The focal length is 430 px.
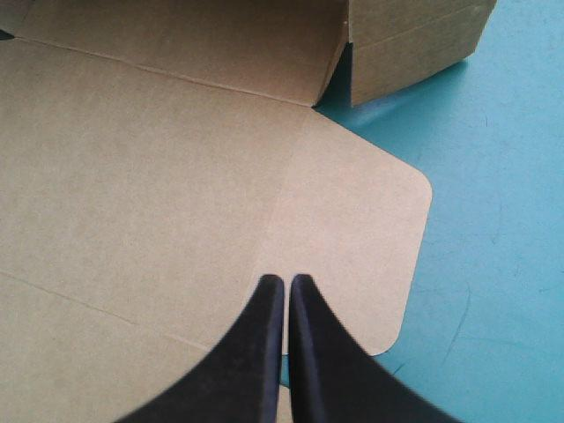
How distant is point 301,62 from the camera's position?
34.4cm

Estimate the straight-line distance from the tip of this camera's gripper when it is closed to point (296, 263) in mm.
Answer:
173

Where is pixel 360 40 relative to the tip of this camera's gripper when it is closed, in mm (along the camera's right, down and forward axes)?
(44, -117, 124)

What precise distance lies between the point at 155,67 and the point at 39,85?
101mm

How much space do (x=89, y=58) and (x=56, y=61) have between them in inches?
1.14

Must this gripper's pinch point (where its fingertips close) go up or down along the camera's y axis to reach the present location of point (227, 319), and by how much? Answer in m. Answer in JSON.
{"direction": "down", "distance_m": 0.053}

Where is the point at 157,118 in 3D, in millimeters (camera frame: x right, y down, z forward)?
(-98, -57, 345)

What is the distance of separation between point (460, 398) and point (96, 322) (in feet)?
0.78

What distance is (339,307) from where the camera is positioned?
0.28 m

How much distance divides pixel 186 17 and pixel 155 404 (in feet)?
1.19

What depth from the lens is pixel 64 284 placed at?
311mm

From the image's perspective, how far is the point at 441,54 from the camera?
296 mm

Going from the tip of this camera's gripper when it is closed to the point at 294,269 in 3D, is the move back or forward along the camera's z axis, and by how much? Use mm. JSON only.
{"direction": "forward", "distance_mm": 171}

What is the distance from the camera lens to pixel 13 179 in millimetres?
343

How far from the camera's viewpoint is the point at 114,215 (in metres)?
0.32

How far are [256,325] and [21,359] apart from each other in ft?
0.93

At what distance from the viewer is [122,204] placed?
0.33 meters

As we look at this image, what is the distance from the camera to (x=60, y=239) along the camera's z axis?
0.32 meters

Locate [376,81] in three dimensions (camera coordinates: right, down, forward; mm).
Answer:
(65, -74, 295)

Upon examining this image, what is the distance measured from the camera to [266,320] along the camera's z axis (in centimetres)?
9.2

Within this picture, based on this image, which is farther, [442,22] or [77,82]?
[77,82]

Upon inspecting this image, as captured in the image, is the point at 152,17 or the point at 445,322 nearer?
the point at 445,322

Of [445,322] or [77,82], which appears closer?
[445,322]

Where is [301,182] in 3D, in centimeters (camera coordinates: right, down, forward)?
(1.5, -0.6, 31.2)

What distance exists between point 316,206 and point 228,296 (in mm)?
86
